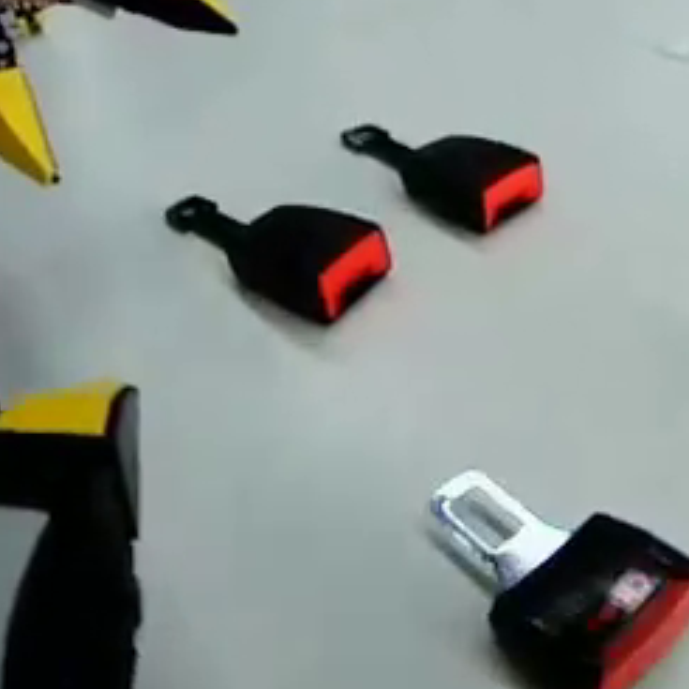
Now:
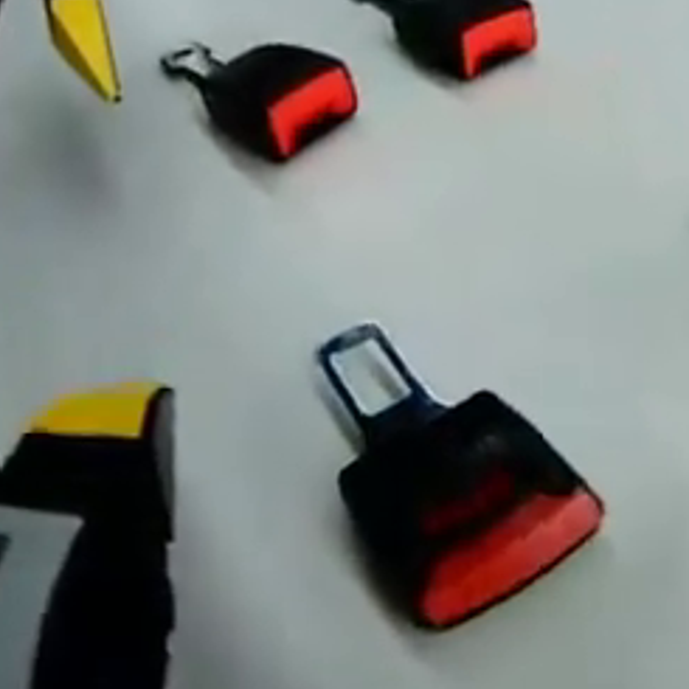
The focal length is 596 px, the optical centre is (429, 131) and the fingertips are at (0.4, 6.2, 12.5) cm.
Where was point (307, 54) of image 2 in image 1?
[336, 216]
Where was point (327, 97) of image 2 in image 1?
[366, 259]
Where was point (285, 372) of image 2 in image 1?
[396, 528]
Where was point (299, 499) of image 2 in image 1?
[444, 636]
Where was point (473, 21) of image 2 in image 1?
[490, 177]
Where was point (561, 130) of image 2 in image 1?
[581, 274]
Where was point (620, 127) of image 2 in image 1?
[632, 267]
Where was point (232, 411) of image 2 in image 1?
[352, 570]
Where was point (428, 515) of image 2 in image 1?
[584, 620]
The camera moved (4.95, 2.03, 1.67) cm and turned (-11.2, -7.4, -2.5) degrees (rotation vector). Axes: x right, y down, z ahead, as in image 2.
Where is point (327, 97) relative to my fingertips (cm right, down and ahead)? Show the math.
Match in image 1: (366, 259)
Lens distortion: small
Corrected for the turn = (366, 259) rotated by (11.2, 7.4, 2.5) degrees = (441, 139)
Shift in x = 441 - 327 = 114 px
Pixels from centre = 441 - 429 = 12 px
Depth = (focal length × move right - pixels from centre × move ahead) / shift = (596 × 4.95 - 12 × 1.67) / 114 = (2950.2 - 20.04) / 114 = 2930.16 / 114 = 25.7 cm
Right of the camera = (x - centre x) × depth / focal length = (327 - 429) × 25.7 / 596 = -4.4 cm
Down from the camera = (y - centre y) × depth / focal length = (97 - 131) × 25.7 / 596 = -1.5 cm
From the fingertips = (right, down, depth) - fingertips = (-4.4, -1.5, 25.7) - (0.4, 6.2, 12.5) = (-4.8, -7.7, 13.2) cm
Between the fingers? no
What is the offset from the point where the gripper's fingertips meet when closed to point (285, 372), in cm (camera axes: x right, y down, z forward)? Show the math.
Match in image 1: (396, 528)
Lens distortion: significant, but it mostly cancels in the depth
Corrected for the turn = (396, 528) rotated by (11.2, 7.4, 2.5) degrees = (460, 377)
Shift in x = 460 - 285 = 175 px
Pixels from centre = 460 - 429 = 31 px
Depth = (focal length × move right - pixels from centre × move ahead) / shift = (596 × 4.95 - 31 × 1.67) / 175 = (2950.2 - 51.77) / 175 = 2898.43 / 175 = 16.6 cm
Right of the camera ≈ -4.4 cm
Down from the camera ≈ 7.3 cm
From the fingertips = (right, down, depth) - fingertips = (-4.4, 7.3, 16.6) - (0.4, 6.2, 12.5) = (-4.8, 1.1, 4.1) cm
Between the fingers? no
